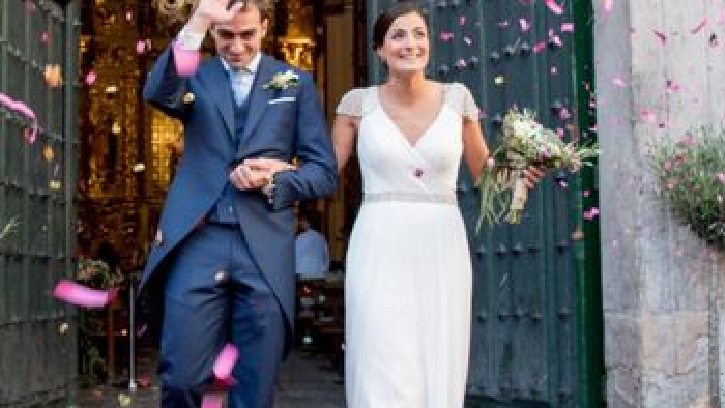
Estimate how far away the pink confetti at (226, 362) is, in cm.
369.5
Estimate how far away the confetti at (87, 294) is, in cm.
561.7
